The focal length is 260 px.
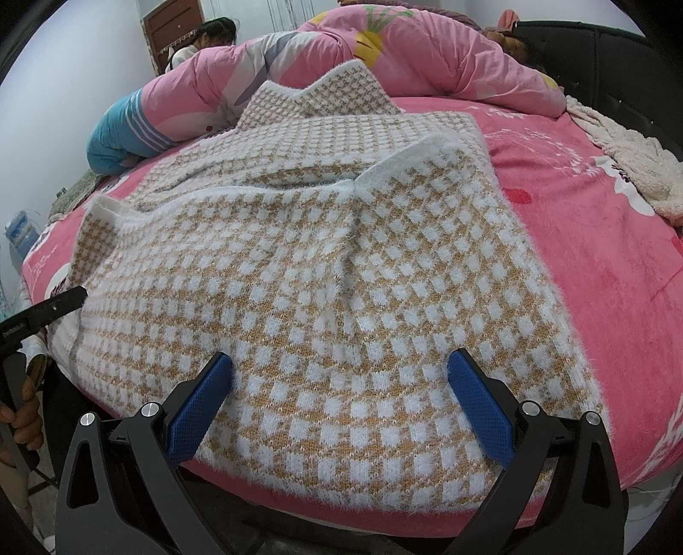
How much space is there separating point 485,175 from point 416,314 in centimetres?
9.1

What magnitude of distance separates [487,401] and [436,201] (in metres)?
0.107

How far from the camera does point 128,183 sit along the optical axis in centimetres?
46.2

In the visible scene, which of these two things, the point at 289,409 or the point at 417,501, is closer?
the point at 417,501

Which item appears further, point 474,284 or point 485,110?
point 485,110

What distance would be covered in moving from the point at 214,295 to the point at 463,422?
0.399 feet

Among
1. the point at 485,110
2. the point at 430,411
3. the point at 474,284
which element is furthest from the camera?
the point at 485,110

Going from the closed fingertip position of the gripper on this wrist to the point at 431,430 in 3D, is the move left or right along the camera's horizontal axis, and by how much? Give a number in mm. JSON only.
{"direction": "right", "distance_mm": 32}

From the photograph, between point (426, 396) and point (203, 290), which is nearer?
point (426, 396)

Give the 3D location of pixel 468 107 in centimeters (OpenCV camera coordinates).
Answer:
(24.9, -33.2, 37.4)

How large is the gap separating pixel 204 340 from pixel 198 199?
10.6 cm

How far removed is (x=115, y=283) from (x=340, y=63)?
1.974 feet

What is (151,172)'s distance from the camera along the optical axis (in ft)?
0.899

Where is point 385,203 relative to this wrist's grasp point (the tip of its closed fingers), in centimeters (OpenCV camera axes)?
(2.6, -8.2, 1.8)

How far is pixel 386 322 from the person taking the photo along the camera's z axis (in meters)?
0.113

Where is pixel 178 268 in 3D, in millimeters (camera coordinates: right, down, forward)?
(-87, -7, 124)

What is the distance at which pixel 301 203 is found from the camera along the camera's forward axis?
15.6cm

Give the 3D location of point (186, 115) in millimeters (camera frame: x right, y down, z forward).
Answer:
(-406, -446, 513)

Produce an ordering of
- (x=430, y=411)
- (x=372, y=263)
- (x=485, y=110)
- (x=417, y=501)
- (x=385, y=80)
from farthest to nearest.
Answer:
(x=385, y=80) > (x=485, y=110) > (x=372, y=263) > (x=430, y=411) > (x=417, y=501)

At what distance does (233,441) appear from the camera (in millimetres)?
85

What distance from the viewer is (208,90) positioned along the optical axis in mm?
476

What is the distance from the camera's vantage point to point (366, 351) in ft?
0.347

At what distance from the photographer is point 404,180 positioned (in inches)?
5.63

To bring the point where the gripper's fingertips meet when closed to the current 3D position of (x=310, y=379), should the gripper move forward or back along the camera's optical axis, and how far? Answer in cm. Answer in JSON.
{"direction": "back", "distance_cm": 3.2}

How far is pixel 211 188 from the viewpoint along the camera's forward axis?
6.76 inches

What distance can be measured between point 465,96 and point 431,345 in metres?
0.627

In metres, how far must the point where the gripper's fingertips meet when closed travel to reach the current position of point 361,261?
0.049
